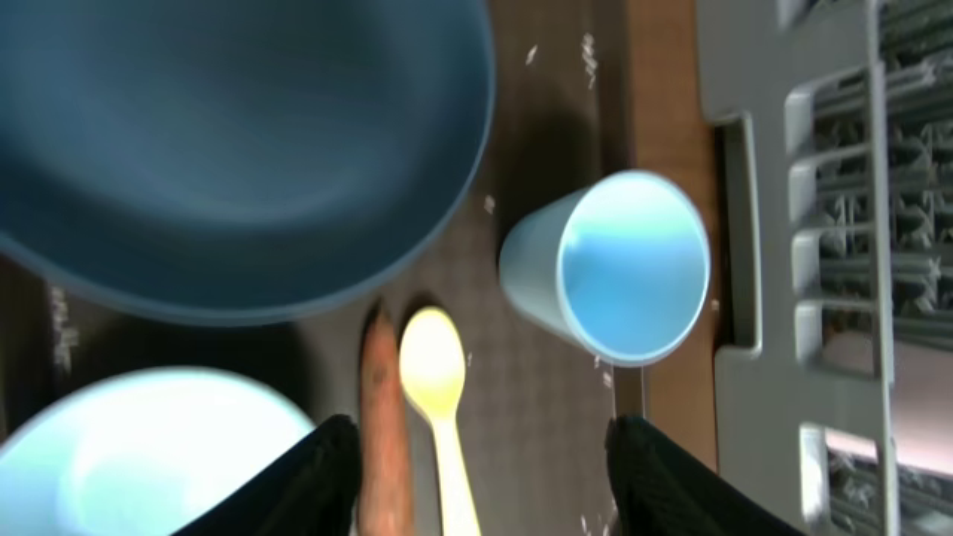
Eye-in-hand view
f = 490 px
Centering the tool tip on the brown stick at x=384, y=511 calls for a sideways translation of 4.3 cm to the left.
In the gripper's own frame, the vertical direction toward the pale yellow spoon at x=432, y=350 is down.
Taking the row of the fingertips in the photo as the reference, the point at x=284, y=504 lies below it.
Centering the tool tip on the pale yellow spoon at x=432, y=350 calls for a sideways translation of 2.3 cm to the left.
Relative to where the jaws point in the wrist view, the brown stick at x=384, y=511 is 12.4 cm down.
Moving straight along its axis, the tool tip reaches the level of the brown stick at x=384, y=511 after 7.8 cm.
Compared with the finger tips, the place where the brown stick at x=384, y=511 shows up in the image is lower.
